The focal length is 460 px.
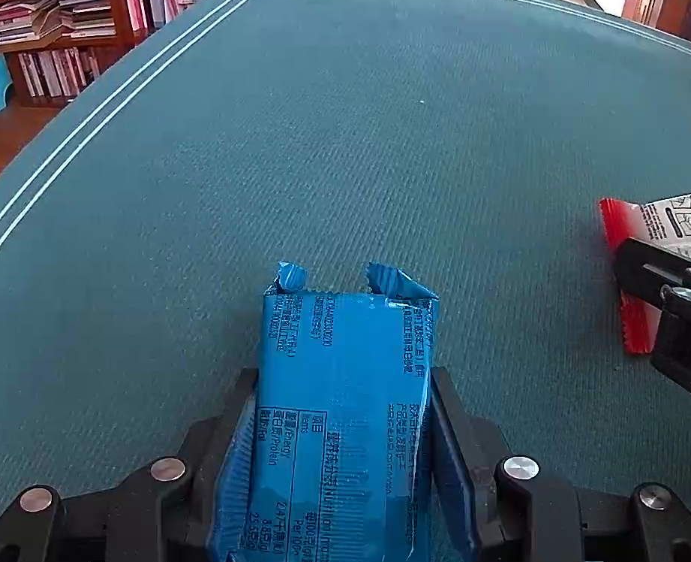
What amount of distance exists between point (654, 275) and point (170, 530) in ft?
0.490

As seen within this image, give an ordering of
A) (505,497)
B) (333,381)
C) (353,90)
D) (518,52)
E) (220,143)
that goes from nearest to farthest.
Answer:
(505,497) → (333,381) → (220,143) → (353,90) → (518,52)

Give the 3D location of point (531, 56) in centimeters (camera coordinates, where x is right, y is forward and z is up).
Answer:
(12.5, 26.5, 14.8)

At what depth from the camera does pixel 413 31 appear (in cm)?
28.3

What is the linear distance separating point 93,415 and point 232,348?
51 mm

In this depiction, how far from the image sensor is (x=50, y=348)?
0.140 metres

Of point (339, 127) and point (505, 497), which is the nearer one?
point (505, 497)

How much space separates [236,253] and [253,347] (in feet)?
0.131

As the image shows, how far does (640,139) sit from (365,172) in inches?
6.43

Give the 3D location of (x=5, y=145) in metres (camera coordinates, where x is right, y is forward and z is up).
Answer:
(-1.431, 1.500, 0.550)

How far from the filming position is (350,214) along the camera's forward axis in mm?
177

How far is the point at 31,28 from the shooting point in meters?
1.333

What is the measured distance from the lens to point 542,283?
0.157 metres

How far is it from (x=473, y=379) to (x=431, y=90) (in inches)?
6.51

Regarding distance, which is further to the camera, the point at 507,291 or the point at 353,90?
the point at 353,90

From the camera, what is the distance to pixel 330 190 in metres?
0.185

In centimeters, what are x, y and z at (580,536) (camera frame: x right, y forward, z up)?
(3.8, 6.0, -4.2)

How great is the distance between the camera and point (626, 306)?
143 mm

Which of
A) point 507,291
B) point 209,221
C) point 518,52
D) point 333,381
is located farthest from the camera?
point 518,52

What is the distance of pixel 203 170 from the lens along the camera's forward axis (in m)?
0.194

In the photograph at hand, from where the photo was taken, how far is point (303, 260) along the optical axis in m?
0.164

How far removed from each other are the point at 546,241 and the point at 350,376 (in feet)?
0.342

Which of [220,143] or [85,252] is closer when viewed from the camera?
[85,252]
